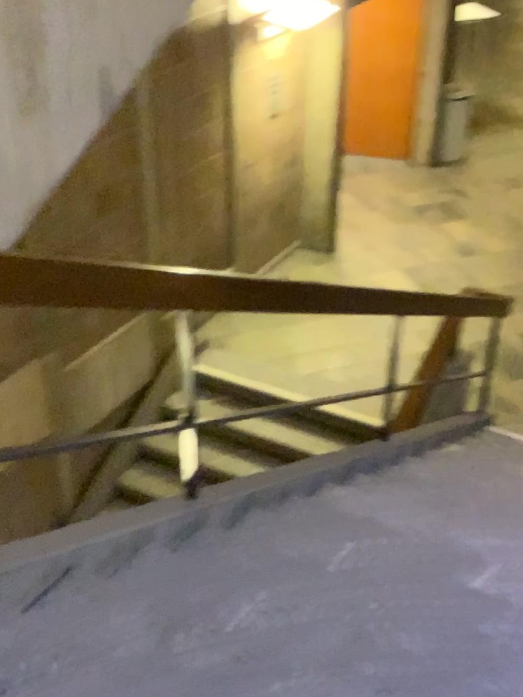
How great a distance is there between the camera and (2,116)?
7.78 ft

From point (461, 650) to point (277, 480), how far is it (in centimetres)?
133

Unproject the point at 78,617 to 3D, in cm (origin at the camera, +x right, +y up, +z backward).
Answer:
(-46, -67, -247)

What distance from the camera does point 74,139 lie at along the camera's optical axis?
2631mm

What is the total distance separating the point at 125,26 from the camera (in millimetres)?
2712

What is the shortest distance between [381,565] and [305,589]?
17.9 inches

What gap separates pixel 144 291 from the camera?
2769 mm

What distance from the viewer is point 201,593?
2790mm

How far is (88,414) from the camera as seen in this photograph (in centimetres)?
282

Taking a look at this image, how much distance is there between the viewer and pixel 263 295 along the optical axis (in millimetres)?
3211

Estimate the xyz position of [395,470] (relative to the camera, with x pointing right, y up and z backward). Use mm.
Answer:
(631, -578, -4772)

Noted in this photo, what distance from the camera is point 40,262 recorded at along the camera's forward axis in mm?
2326

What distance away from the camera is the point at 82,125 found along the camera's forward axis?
265cm

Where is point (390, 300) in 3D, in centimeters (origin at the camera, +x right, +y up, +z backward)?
(49, 18, -393)
